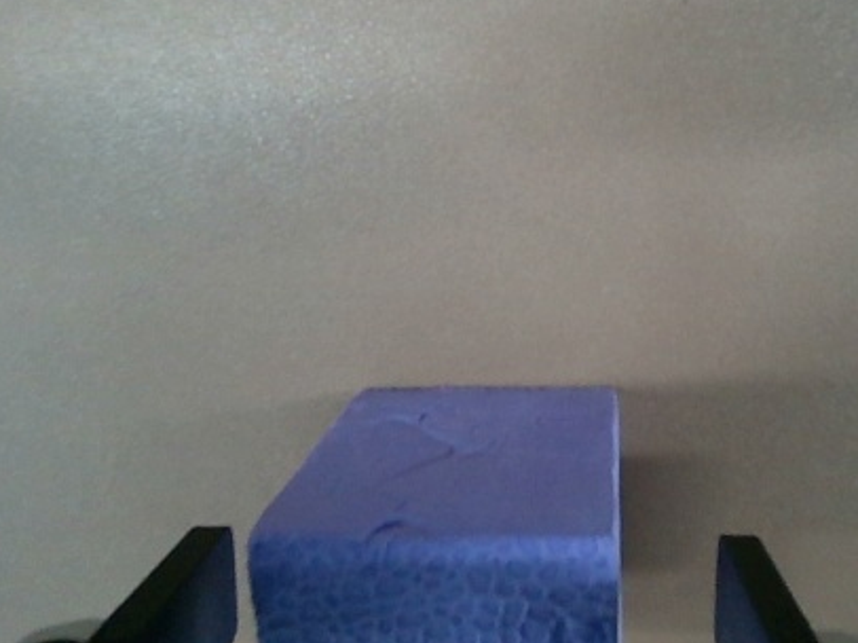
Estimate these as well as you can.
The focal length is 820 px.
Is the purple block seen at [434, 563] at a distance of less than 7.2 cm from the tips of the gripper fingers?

yes

